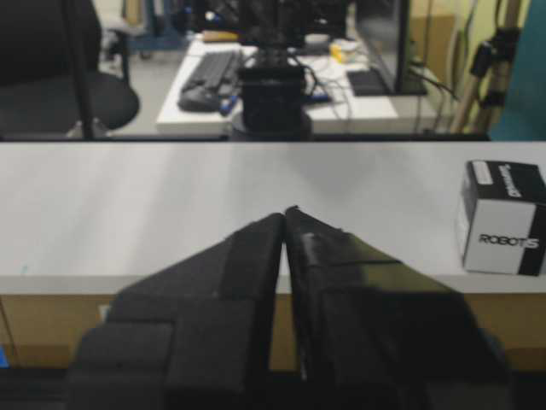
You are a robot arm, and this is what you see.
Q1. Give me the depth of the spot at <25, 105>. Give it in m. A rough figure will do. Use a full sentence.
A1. The depth of the spot at <25, 105> is 1.34m.

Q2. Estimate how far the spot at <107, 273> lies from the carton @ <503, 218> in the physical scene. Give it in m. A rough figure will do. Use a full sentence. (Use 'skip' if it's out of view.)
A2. The carton @ <503, 218> and the spot at <107, 273> are 0.26m apart.

